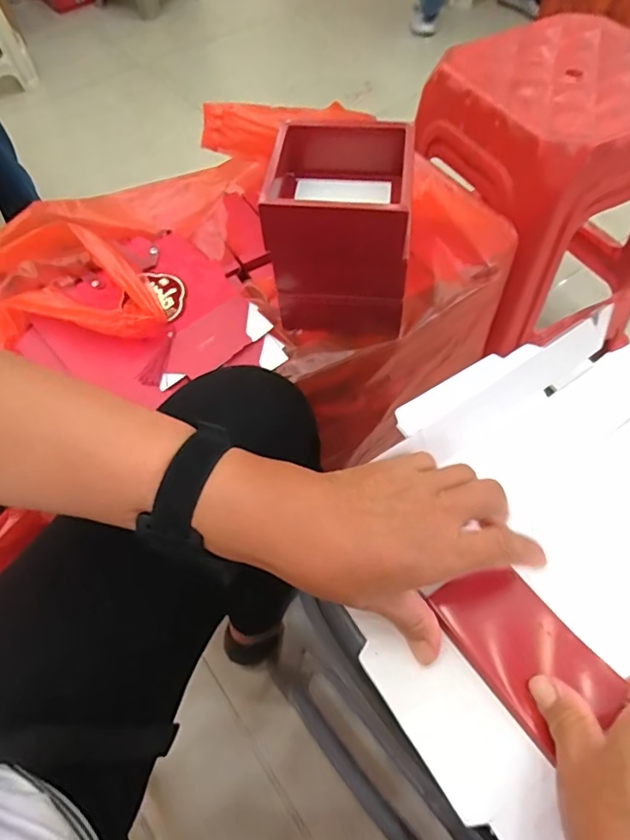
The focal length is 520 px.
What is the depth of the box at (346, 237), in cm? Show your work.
Opposite edges: (340, 121), (340, 335)
Real size ~ 21.7 cm
Size in the image = 335 - 121 = 214 px
Depth = focal length * real size / size in the image = 520 * 21.7 / 214 = 52.7 cm
